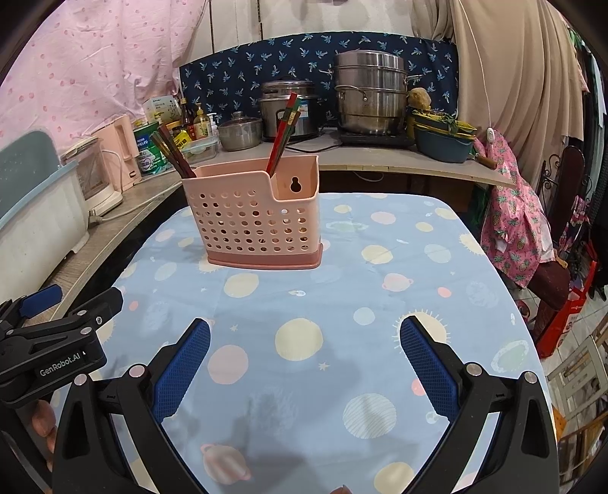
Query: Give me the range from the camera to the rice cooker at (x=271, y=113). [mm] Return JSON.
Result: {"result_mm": 789}
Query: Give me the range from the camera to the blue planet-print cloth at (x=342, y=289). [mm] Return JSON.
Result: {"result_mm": 296}
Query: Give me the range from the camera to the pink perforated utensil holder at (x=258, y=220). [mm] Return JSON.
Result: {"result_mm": 300}
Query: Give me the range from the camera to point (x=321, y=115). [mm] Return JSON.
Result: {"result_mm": 1041}
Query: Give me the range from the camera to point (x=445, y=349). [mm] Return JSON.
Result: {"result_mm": 78}
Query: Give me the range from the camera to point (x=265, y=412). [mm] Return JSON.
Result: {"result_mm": 182}
